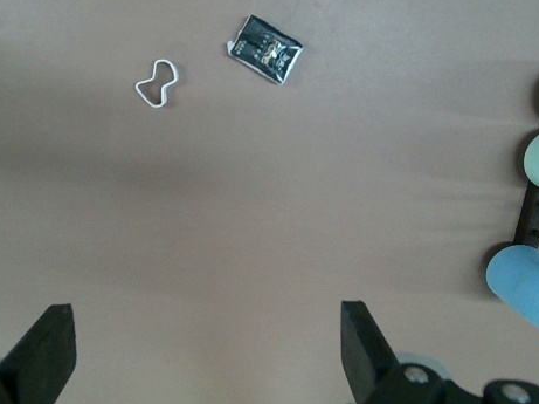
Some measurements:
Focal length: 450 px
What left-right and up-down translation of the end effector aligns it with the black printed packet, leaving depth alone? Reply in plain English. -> 0.043 m right and 0.131 m up in the gripper's frame.
